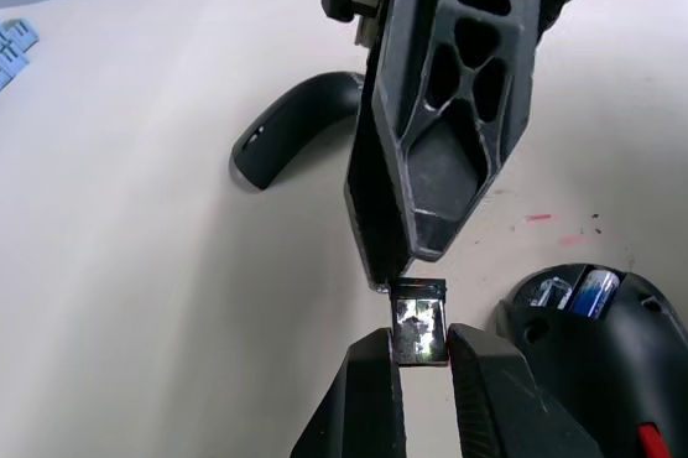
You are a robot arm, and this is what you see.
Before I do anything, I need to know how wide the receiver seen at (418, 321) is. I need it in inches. 0.4 in
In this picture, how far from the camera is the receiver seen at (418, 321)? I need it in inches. 4.0 in
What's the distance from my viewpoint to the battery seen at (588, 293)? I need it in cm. 17.7 cm
